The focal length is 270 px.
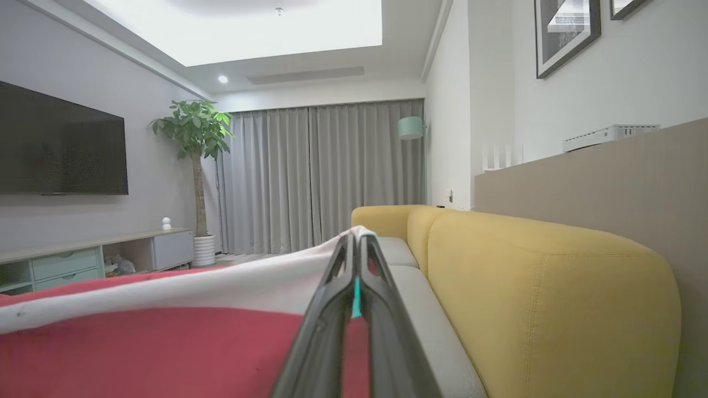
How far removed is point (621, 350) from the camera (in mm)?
470

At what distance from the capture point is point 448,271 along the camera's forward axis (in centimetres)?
107.6

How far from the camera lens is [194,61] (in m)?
3.015

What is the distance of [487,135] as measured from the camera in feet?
5.725

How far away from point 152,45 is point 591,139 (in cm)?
359.5

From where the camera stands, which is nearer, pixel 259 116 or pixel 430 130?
pixel 430 130

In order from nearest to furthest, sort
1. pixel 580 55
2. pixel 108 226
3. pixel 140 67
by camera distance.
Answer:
1. pixel 580 55
2. pixel 108 226
3. pixel 140 67

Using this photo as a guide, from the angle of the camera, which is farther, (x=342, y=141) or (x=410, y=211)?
(x=342, y=141)

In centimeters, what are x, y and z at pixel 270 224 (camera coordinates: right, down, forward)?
(-122.9, 4.0, 399.7)

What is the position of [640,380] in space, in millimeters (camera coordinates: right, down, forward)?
(525, 293, 470)

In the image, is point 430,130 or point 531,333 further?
point 430,130

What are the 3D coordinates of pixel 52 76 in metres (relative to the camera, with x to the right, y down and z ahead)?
(-2.322, -1.117, 1.952)

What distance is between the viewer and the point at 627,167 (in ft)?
2.017

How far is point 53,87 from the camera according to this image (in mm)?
1963

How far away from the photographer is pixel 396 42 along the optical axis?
2.863 m

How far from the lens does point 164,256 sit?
101.46 inches

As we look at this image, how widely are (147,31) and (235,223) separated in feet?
7.910

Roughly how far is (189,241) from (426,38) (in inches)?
129.30

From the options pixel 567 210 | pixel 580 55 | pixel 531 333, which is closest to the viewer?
pixel 531 333

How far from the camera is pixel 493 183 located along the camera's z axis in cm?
146.2

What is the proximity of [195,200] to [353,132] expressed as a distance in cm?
223.6

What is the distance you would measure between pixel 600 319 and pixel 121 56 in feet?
12.592

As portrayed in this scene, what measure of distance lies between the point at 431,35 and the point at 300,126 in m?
1.999
